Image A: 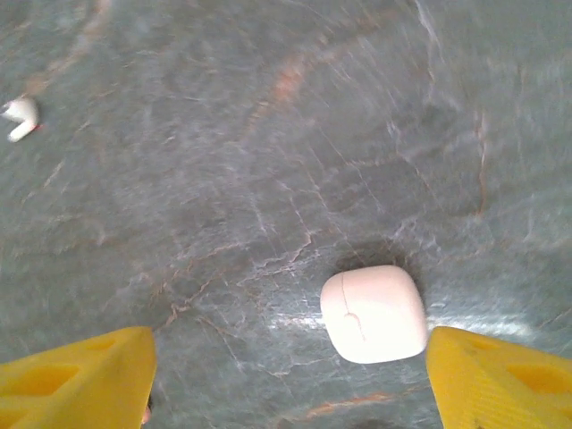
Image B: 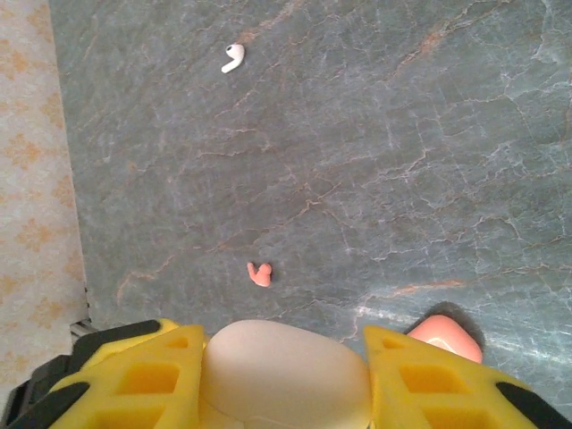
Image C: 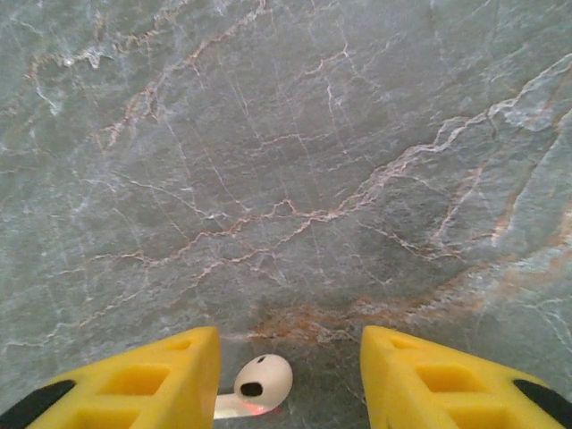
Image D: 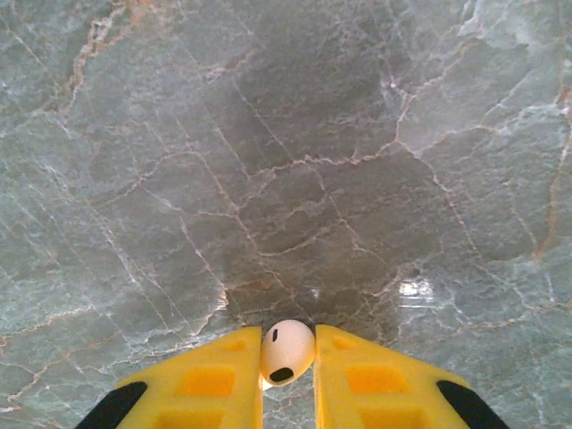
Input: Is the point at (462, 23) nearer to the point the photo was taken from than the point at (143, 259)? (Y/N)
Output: Y
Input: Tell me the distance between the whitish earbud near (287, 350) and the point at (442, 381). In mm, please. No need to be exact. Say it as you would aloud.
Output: thirty-five millimetres
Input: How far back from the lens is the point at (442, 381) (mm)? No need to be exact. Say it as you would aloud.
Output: sixty-three millimetres
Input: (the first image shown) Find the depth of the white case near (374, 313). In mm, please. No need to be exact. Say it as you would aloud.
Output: one hundred fifty-two millimetres
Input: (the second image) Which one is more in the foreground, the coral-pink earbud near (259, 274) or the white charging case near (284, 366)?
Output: the white charging case
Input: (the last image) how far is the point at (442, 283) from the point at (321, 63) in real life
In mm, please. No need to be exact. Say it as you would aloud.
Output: fifty-nine millimetres
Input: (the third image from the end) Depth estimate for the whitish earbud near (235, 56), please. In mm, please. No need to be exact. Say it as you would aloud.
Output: three hundred twenty-three millimetres
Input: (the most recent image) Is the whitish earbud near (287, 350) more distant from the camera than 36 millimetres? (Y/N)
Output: Y
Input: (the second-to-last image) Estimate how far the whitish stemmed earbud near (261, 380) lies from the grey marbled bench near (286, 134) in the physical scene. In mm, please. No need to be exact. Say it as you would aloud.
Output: sixty-nine millimetres
